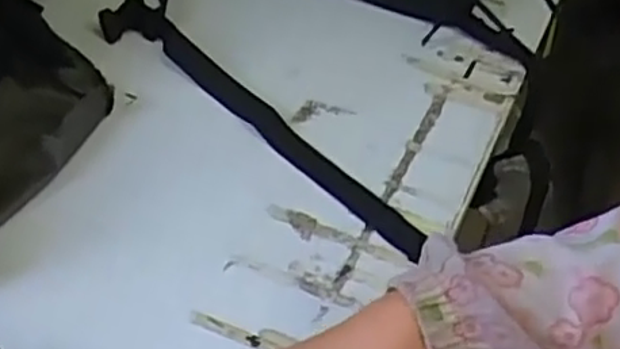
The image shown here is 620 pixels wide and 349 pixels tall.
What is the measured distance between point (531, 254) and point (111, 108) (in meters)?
0.353

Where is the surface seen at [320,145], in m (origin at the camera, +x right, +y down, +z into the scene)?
(0.008, -0.024, 0.659)

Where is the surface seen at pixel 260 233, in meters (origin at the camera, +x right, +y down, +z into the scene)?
(-0.035, 0.041, 0.568)

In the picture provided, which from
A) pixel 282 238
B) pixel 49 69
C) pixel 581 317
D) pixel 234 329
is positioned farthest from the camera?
pixel 49 69

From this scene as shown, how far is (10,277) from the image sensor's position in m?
0.536

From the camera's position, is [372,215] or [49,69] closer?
[372,215]

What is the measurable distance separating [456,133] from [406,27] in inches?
5.48

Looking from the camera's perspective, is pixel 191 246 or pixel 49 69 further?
pixel 49 69

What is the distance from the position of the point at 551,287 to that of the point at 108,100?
36.9 centimetres

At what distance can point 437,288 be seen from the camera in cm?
39.3

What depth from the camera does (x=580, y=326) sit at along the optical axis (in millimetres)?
386

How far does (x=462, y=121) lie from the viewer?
660 millimetres

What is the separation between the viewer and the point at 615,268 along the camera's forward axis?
38.8 centimetres

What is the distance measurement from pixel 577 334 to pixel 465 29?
398 mm

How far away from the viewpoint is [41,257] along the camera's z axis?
0.541 meters

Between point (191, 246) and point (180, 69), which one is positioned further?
point (180, 69)

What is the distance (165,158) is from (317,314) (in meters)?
0.168

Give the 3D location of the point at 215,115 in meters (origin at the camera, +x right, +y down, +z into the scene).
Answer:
(-0.074, -0.046, 0.635)

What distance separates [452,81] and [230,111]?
19.1cm

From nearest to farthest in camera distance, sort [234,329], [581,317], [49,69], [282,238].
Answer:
[581,317] → [234,329] → [282,238] → [49,69]

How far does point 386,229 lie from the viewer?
571mm

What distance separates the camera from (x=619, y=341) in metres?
0.391

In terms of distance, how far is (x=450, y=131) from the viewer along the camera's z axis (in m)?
0.649
